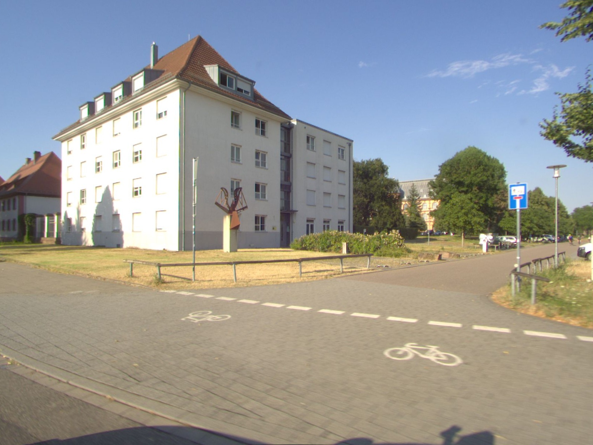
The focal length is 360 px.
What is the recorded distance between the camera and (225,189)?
82.1ft

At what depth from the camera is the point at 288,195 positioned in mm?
36179

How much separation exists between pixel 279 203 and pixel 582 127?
25.9 metres

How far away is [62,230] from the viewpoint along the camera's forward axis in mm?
41795

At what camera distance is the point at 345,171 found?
139 feet

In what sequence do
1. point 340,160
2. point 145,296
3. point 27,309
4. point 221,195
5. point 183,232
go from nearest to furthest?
point 27,309 < point 145,296 < point 183,232 < point 221,195 < point 340,160

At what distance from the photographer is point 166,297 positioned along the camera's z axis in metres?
8.70

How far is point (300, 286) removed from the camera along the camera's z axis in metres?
10.7

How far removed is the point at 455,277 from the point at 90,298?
12547 mm

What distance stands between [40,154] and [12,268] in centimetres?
5678

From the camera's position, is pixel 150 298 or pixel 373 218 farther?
pixel 373 218

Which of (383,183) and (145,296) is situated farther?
(383,183)

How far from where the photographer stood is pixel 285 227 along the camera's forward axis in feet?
116

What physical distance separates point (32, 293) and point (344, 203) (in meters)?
35.6

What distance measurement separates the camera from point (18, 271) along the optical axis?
47.7ft

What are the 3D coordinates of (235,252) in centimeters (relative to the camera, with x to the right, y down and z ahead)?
(-419, 196, 2485)

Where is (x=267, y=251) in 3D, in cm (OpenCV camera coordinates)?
(-221, 208, 2749)

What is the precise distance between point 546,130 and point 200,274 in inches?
439

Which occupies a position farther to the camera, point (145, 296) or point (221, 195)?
point (221, 195)

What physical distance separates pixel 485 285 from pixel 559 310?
5291 mm

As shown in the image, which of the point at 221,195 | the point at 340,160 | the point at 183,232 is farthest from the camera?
the point at 340,160

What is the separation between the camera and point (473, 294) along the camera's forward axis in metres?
10.1

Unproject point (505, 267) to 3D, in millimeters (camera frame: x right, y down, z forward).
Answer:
(11486, 2390, 20086)
